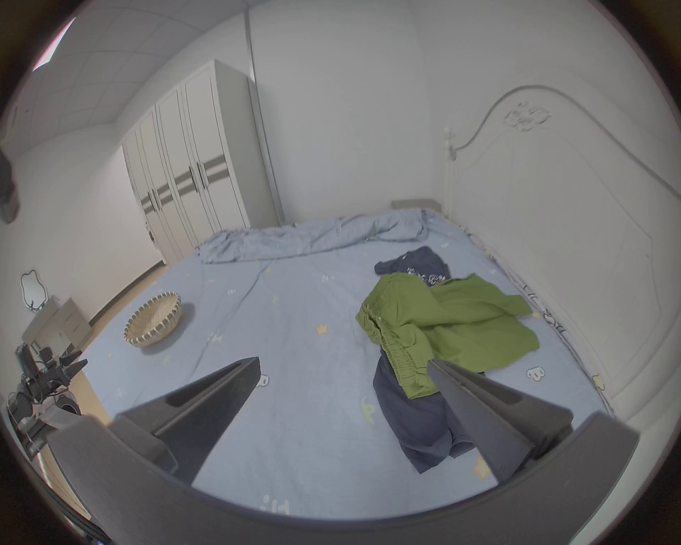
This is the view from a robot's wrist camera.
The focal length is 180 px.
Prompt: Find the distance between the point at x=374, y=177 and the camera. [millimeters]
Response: 1588 millimeters

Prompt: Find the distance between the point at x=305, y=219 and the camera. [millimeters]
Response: 1877 millimeters

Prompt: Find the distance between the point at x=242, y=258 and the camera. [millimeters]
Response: 936 millimeters

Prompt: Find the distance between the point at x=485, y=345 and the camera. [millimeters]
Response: 318 millimeters

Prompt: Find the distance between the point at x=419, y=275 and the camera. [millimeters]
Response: 539 millimeters

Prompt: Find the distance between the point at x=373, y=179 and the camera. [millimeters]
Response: 1601 millimeters

